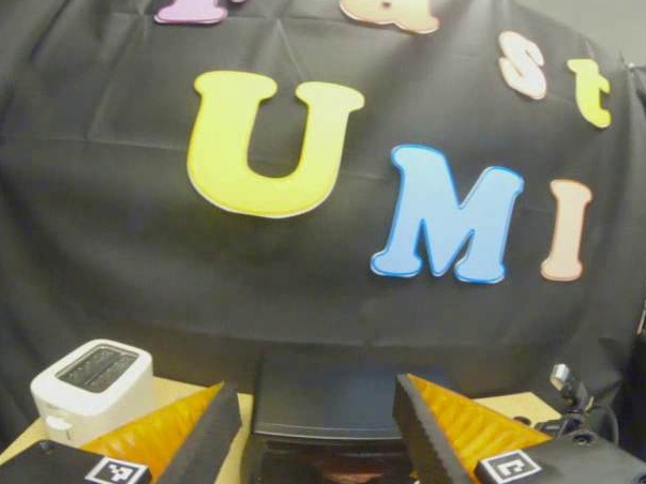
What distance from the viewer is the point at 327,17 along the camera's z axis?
685 mm

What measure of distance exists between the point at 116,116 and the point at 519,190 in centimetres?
100.1

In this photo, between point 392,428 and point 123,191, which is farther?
point 123,191

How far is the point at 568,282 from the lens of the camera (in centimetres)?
82.3

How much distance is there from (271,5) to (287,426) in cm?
98.1

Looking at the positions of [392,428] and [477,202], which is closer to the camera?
[392,428]

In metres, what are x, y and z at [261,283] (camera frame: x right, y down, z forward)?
(-0.125, 0.097, 0.693)

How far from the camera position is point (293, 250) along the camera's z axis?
69.7 cm

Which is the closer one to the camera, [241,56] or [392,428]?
[392,428]

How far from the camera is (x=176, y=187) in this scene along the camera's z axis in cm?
65.1

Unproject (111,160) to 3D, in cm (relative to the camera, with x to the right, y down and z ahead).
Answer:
(-45.6, -20.1, 62.3)

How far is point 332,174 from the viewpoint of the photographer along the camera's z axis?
0.693m

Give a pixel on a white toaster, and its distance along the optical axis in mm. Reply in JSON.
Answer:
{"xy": [93, 388], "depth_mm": 369}

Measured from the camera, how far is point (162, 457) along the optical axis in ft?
0.250

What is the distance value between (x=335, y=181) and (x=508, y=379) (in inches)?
31.62

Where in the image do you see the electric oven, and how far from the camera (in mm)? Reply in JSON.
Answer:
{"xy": [323, 404], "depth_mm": 431}

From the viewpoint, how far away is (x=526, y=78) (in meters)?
0.771

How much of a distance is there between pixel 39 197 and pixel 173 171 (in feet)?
1.184

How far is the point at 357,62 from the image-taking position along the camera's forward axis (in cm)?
70.6
